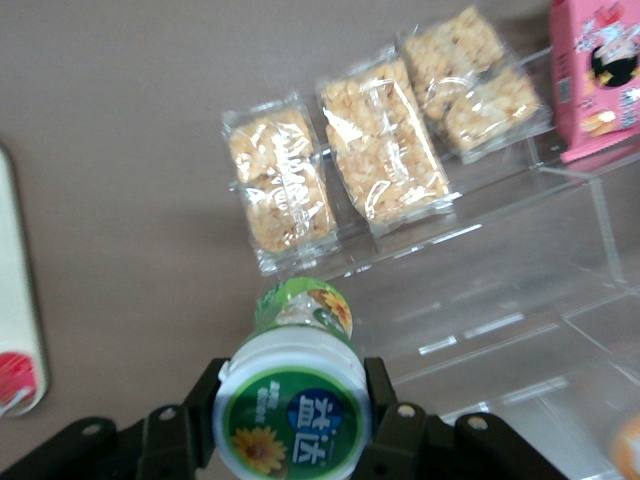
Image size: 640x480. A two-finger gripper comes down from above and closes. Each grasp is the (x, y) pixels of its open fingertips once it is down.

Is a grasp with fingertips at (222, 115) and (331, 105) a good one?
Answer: No

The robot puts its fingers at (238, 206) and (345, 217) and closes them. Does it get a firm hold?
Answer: Yes

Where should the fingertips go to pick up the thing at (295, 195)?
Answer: [[233, 196], [339, 174]]

